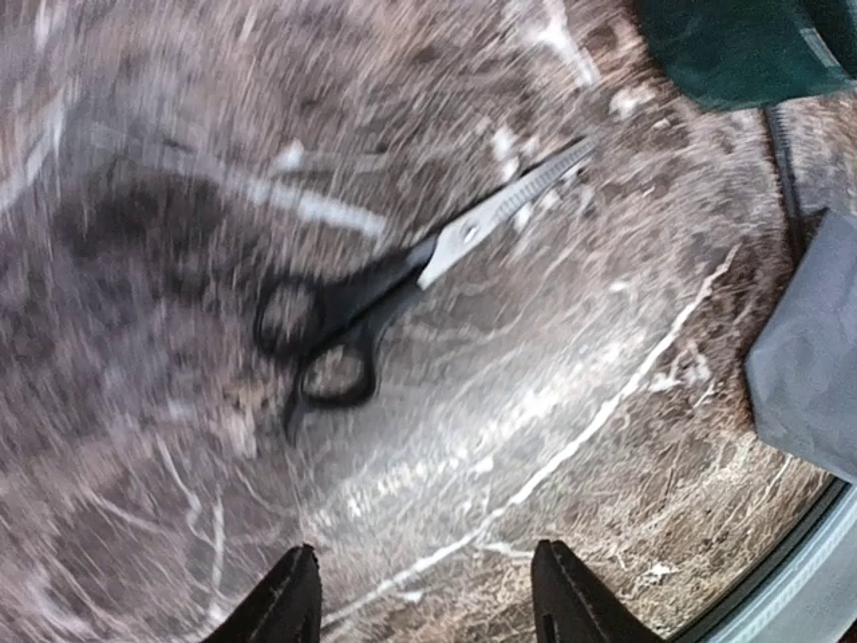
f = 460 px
Query: Does nudging the grey pouch at pixel column 801, row 361 on its left side, as the camera sees it, move it farther or closer, relative to the scissors at pixel column 335, row 340?
Result: Farther.
Query: If you subtract the horizontal image position of the scissors at pixel column 335, row 340 from that of the grey pouch at pixel column 801, row 361, measured from the left edge, is the result positive?
Result: Yes.
